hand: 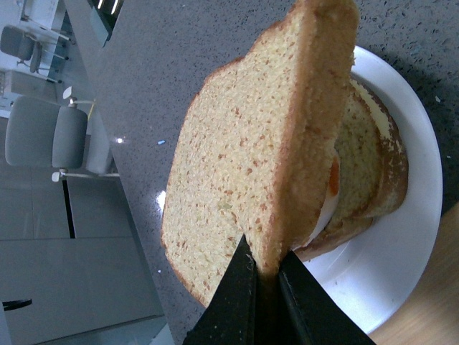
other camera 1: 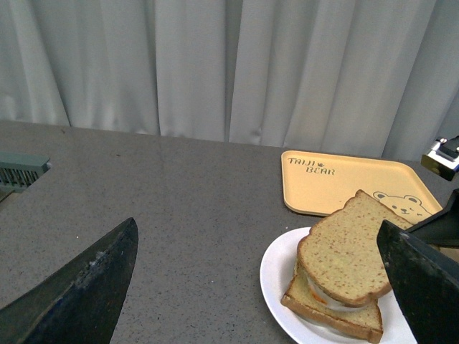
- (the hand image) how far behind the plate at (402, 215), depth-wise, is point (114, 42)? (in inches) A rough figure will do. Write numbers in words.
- Eighteen inches.
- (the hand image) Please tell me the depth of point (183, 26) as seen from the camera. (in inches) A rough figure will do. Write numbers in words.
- Fifteen inches.
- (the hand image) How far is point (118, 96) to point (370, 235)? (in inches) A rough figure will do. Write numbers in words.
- Twenty inches.
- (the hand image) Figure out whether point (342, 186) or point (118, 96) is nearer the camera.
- Point (342, 186).
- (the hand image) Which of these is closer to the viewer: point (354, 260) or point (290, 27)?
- Point (290, 27).
